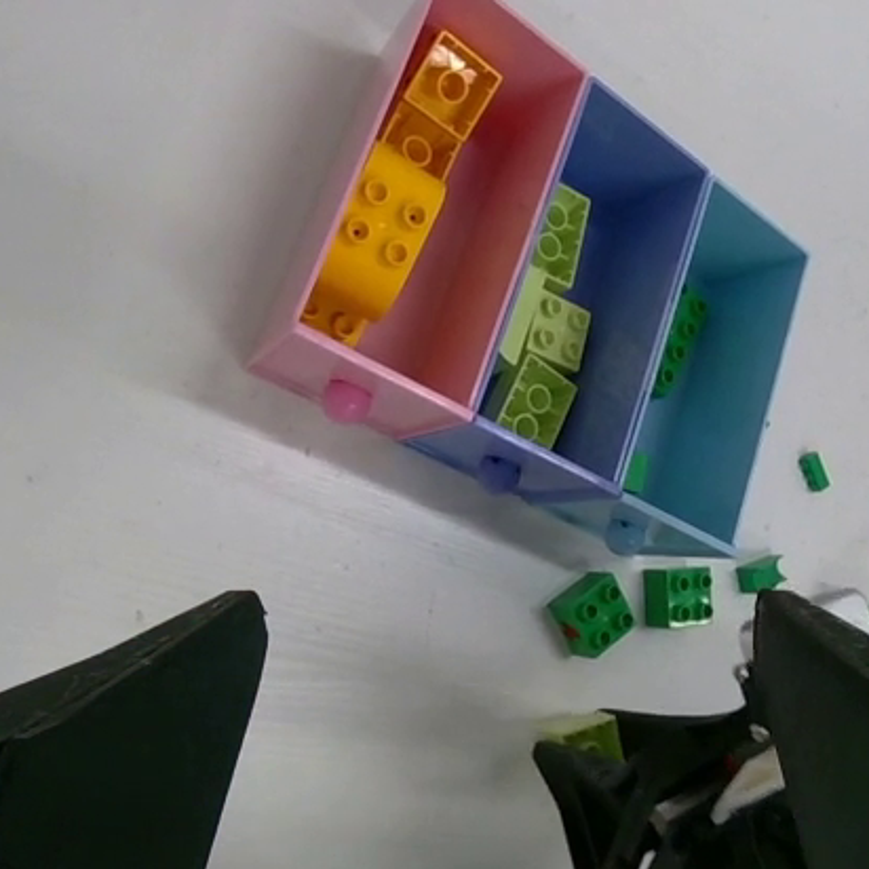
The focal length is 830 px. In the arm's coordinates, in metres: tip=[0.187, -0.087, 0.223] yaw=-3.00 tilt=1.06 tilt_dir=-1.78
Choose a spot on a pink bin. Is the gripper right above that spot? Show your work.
Pink bin: at (513, 169)
Spot straight below the gripper: (241, 590)
Error right in the picture ≈ 0.107 m
Error up in the picture ≈ 0.188 m
Picture right, in the arm's axes = (cos(yaw), sin(yaw)) = (cos(-3.00), sin(-3.00)) = (-0.990, -0.141)
Picture up, in the arm's axes = (-sin(yaw), cos(yaw)) = (0.141, -0.990)
Move = error right × picture right + error up × picture up = 0.107 × (-0.990, -0.141) + 0.188 × (0.141, -0.990) = (-0.079, -0.201) m
Goal = tip + move = (0.187, -0.087) + (-0.079, -0.201) = (0.108, -0.288) m
Distance to move = √((-0.079)² + (-0.201)²) = 0.216 m
Lined up (within 0.02 m)? 0.216 ≥ 0.02, so no
